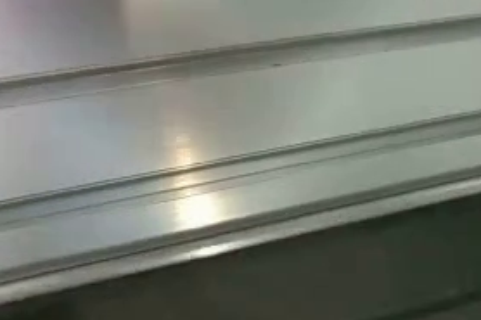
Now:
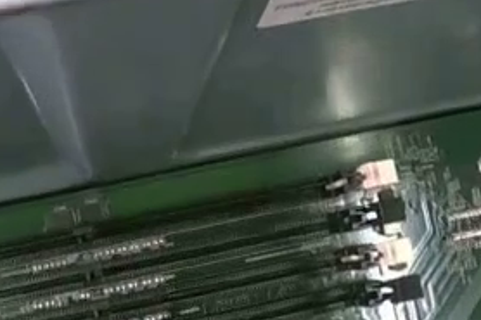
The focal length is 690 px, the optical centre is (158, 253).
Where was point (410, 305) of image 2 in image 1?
out of view
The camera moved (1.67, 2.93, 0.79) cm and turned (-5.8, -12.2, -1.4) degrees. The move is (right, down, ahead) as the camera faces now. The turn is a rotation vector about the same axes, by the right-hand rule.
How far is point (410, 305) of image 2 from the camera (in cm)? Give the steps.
Match in image 1: out of view, so can't triangulate
Depth ≈ 19.4 cm
